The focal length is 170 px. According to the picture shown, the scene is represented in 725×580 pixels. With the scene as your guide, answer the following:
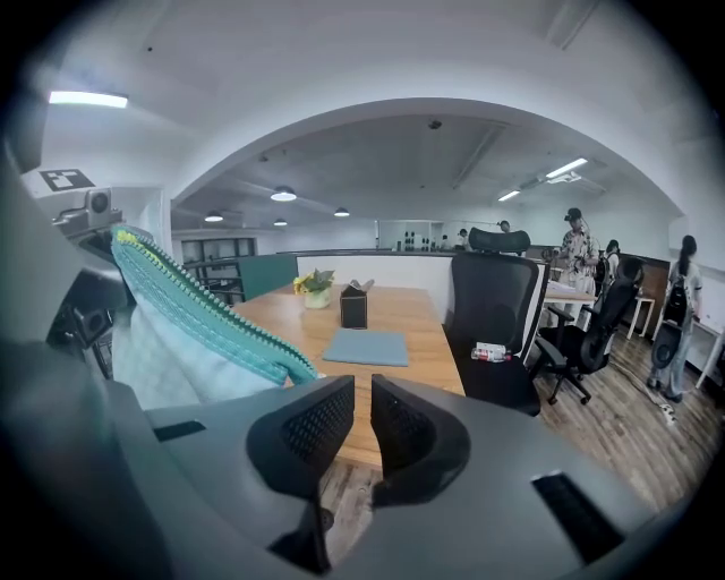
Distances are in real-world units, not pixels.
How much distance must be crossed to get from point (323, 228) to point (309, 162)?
2.138 meters

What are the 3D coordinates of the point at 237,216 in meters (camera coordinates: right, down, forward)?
(-3.924, -2.265, 4.386)

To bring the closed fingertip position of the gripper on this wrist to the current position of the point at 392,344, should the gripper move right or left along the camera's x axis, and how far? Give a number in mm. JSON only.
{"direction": "right", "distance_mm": 88}

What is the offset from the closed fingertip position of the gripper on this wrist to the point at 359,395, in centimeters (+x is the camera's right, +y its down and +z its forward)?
(-0.1, 15.5, 19.8)

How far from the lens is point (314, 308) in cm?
76.6

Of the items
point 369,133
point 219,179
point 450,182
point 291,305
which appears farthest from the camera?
point 450,182

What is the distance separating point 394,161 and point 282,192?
2.650 meters

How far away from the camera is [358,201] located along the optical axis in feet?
16.115

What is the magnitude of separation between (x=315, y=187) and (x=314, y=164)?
4.062ft

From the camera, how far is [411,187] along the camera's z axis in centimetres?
472.8

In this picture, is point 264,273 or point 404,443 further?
point 264,273

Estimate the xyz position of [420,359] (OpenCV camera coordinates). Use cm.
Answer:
(14.6, 17.9, 40.9)

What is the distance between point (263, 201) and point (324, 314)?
5.546 metres

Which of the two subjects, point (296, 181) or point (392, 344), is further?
point (296, 181)

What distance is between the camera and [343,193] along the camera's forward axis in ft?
15.840

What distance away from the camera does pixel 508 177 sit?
3508mm

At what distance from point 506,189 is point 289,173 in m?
6.390

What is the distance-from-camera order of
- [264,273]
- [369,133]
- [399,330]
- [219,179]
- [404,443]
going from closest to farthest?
[404,443], [399,330], [264,273], [369,133], [219,179]

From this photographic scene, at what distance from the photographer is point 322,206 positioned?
4.929m

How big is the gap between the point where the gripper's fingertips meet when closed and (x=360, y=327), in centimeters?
47.2

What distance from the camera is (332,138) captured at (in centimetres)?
258.7

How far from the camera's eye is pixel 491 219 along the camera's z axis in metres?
4.623

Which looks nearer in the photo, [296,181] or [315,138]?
[315,138]

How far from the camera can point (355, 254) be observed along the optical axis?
115.6 cm

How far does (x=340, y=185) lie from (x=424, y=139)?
2.687 metres

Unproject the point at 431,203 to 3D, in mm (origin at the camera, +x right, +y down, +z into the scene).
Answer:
(2118, -2725, 4867)

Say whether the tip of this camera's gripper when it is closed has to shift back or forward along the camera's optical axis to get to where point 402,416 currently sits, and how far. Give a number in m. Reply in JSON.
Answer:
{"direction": "back", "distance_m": 0.038}
